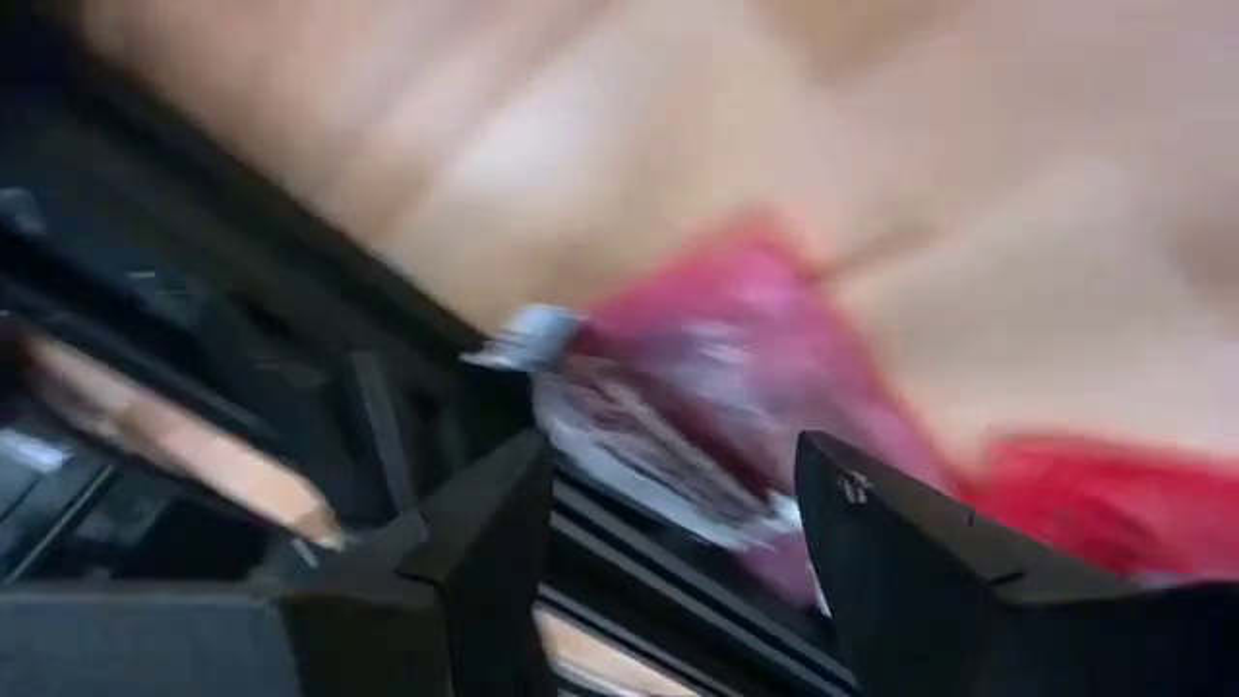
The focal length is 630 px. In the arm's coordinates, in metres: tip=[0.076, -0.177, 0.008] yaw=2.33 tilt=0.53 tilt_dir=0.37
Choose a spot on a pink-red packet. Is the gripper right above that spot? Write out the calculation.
Pink-red packet: at (775, 368)
Spot straight below the gripper: (701, 359)
Offset right in the image ≈ 0.014 m
Offset up in the image ≈ 0.000 m
Image right, in the arm's axes = (cos(yaw), sin(yaw)) = (cos(2.33), sin(2.33)) = (-0.688, 0.725)
Image up, in the arm's axes = (-sin(yaw), cos(yaw)) = (-0.725, -0.688)
Move = offset right · image right + offset up · image up = 0.014 · (-0.688, 0.725) + 0.000 · (-0.725, -0.688) = (-0.010, 0.010) m
Target = tip + move = (0.076, -0.177) + (-0.010, 0.010) = (0.066, -0.167) m
Distance to move = √((-0.010)² + 0.010²) = 0.014 m
Lined up (within 0.02 m)? 0.014 < 0.02, so yes
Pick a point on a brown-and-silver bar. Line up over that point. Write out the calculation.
Brown-and-silver bar: at (583, 390)
Spot straight below the gripper: (701, 359)
Offset right in the image ≈ -0.023 m
Offset up in the image ≈ -0.007 m
Image right, in the arm's axes = (cos(yaw), sin(yaw)) = (cos(2.33), sin(2.33)) = (-0.688, 0.725)
Image up, in the arm's axes = (-sin(yaw), cos(yaw)) = (-0.725, -0.688)
Move = offset right · image right + offset up · image up = -0.023 · (-0.688, 0.725) + (-0.007) · (-0.725, -0.688) = (0.021, -0.012) m
Target = tip + move = (0.076, -0.177) + (0.021, -0.012) = (0.097, -0.189) m
Distance to move = √(0.021² + (-0.012)²) = 0.024 m
Lined up already (within 0.02 m)? 0.024 ≥ 0.02, so no
